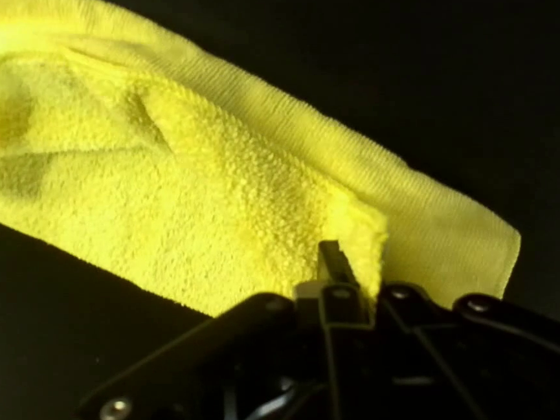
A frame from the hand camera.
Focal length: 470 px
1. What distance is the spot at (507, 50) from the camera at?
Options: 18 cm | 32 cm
18 cm
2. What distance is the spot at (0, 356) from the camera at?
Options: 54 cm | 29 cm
29 cm
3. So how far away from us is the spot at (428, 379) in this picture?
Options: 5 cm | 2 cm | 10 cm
10 cm
